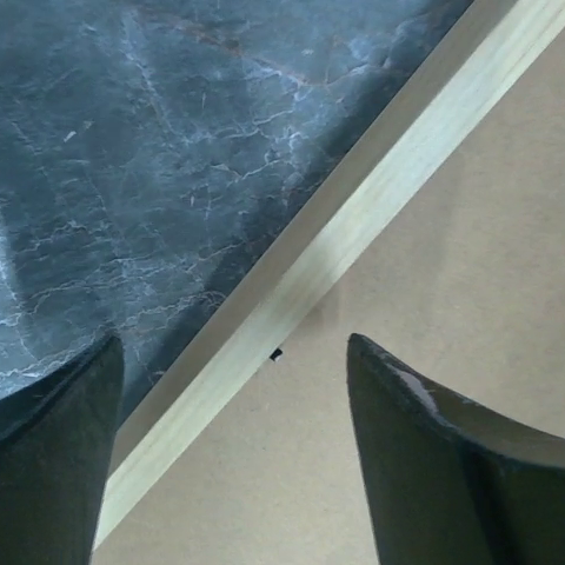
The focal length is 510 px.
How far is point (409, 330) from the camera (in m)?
0.176
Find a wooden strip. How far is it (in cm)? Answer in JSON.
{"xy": [504, 32], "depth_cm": 12.1}
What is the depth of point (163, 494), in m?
0.189
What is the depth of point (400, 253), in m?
0.159
